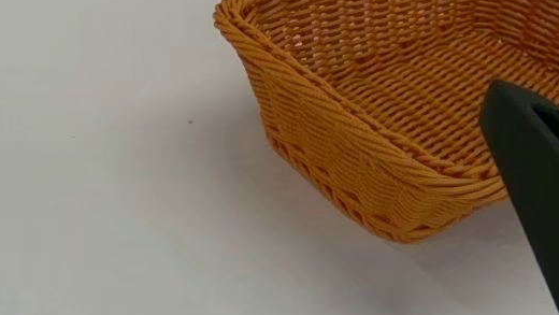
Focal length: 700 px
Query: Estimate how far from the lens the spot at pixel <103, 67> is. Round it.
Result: 47 centimetres
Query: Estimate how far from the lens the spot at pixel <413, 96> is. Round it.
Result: 50 centimetres
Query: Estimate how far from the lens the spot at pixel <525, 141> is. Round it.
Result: 11 centimetres
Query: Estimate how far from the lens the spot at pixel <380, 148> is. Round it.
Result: 34 centimetres
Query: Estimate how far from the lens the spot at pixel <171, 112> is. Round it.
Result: 45 centimetres
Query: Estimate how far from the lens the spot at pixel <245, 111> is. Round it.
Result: 46 centimetres
